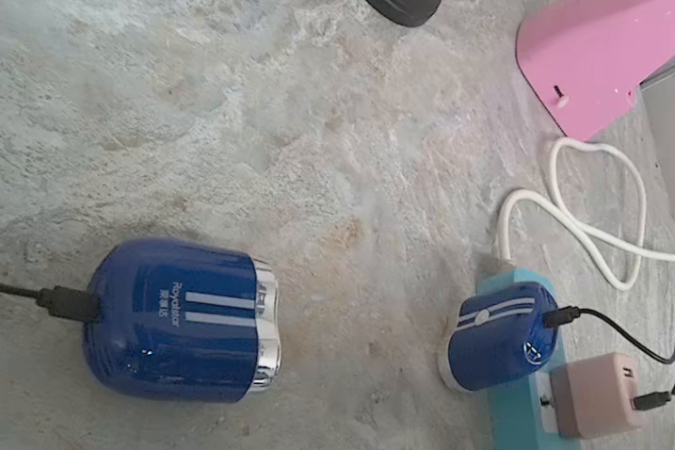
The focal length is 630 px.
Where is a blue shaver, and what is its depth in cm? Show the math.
Position in the image: (184, 337)
Edge pixels: (99, 316), (275, 324)
Size in pixels = √((275 − 99)² + (324 − 316)²) = 176 px
Real size ≈ 6.1 cm
Depth = focal length × real size / size in pixels = 630 × 6.1 / 176 = 21.8 cm
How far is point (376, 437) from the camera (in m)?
0.321
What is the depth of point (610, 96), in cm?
60.0
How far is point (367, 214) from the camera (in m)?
0.369
